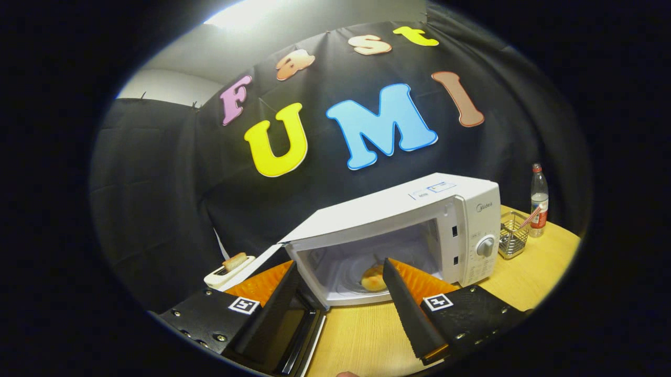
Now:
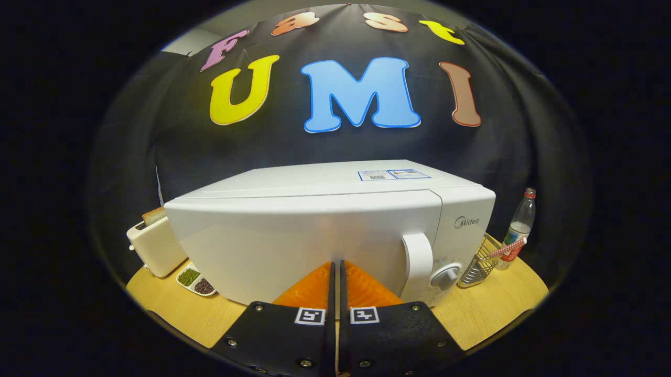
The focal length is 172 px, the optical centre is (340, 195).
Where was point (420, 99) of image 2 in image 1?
[430, 117]
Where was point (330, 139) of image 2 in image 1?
[372, 171]
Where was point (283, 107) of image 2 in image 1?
[324, 151]
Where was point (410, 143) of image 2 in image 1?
[435, 157]
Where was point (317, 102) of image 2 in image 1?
[351, 142]
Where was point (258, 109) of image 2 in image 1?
[303, 158]
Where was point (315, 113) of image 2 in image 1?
[353, 152]
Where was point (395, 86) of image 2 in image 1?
[408, 111]
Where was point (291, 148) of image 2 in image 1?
[343, 185]
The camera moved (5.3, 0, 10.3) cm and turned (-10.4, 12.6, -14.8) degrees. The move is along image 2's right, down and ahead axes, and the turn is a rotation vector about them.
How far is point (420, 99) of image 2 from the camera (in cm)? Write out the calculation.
Same point in image 1: (430, 117)
Lens distortion: too large to triangulate
Estimated depth ≈ 39.8 cm
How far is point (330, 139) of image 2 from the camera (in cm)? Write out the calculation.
Same point in image 1: (372, 171)
Lens distortion: too large to triangulate
Estimated depth ≈ 47.7 cm
